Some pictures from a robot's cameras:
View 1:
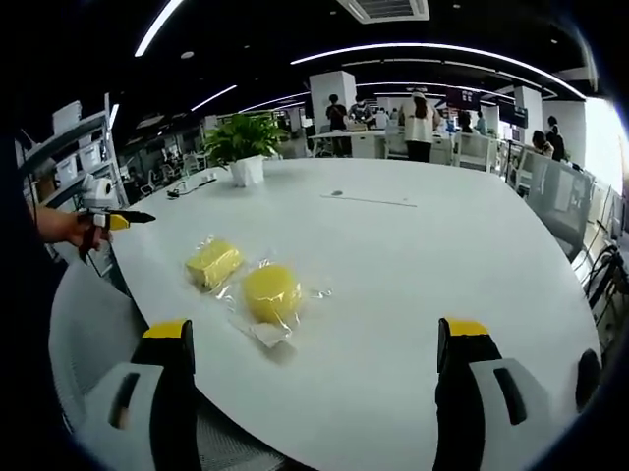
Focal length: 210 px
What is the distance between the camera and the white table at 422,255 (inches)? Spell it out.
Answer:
thirteen inches
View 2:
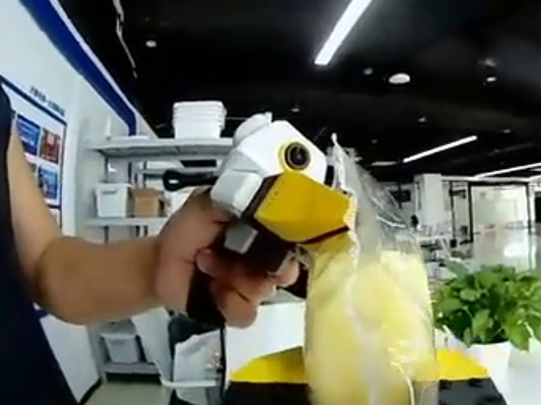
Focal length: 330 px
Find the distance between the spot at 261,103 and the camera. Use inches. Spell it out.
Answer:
one hundred sixty-seven inches
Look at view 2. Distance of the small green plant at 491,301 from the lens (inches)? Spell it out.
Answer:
twenty-four inches
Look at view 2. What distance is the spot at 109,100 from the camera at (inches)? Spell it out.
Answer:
one hundred ten inches
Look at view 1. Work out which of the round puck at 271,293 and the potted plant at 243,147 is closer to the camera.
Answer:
the round puck
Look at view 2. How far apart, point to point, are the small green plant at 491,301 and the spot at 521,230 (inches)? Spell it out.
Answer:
two hundred twenty-four inches
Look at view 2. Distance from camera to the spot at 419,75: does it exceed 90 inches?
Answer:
yes
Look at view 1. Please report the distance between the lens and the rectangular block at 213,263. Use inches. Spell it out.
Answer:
thirteen inches
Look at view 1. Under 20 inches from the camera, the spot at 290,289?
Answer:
yes
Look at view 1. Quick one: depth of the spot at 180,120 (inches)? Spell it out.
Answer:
one hundred eighty-seven inches
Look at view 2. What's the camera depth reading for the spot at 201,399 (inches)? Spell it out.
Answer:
forty-eight inches
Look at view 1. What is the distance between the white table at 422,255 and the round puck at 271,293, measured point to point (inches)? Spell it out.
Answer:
ten inches
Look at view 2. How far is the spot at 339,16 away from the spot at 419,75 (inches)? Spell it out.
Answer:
sixty inches
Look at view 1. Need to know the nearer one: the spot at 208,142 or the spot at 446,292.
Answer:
the spot at 446,292
